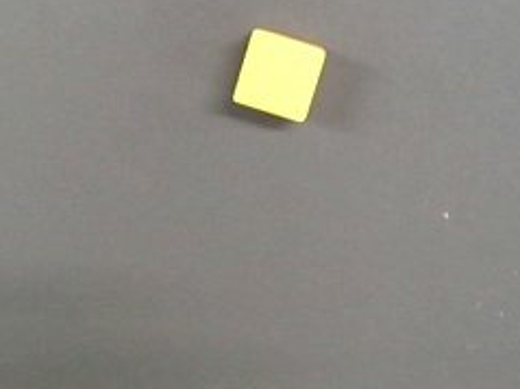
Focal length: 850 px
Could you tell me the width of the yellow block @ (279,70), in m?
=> 0.05
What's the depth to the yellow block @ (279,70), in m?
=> 0.55
